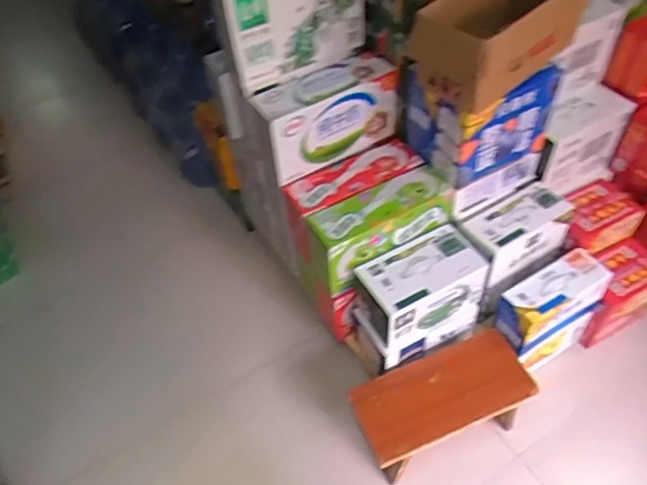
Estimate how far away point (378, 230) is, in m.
1.294
